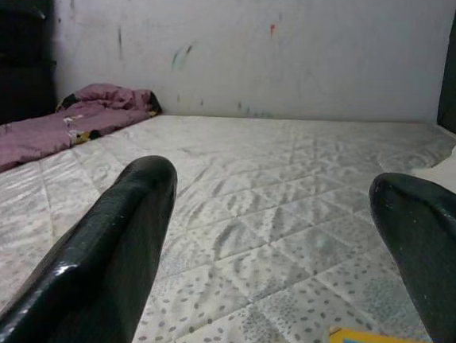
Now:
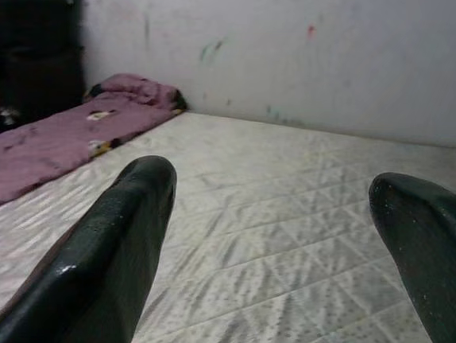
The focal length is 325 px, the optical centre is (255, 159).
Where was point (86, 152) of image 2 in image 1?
[66, 139]
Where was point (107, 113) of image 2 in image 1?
[83, 116]
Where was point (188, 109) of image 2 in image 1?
[163, 111]
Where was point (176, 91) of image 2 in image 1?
[151, 94]
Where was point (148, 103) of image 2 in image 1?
[123, 107]
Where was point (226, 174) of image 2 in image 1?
[206, 147]
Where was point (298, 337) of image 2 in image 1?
[290, 230]
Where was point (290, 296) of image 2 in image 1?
[279, 209]
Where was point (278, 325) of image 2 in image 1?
[271, 225]
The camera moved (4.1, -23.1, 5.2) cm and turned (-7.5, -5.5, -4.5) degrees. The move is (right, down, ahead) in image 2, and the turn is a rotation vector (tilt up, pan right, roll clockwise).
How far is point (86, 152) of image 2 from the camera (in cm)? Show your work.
Match in image 1: (66, 139)
Lens distortion: small
Corrected for the turn = (66, 139) rotated by (7.5, 5.5, 4.5) degrees = (106, 85)
Disparity in y = 85 - 152 = -67 px
Pixels from centre = 85 - 159 = -74 px
Depth = (focal length × move down - pixels from centre × move ahead) / disparity = (325 × (-23.1) - (-74) × 5.2) / (-67) = (-7507.5 - (-384.8)) / (-67) = -7122.7 / (-67) = 106.3 cm
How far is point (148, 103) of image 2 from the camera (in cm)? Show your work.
Match in image 1: (123, 107)
Lens distortion: small
Corrected for the turn = (123, 107) rotated by (7.5, 5.5, 4.5) degrees = (161, 56)
Disparity in y = 56 - 103 = -47 px
Pixels from centre = 56 - 159 = -103 px
Depth = (focal length × move down - pixels from centre × move ahead) / disparity = (325 × (-23.1) - (-103) × 5.2) / (-47) = (-7507.5 - (-535.6)) / (-47) = -6971.9 / (-47) = 148.3 cm
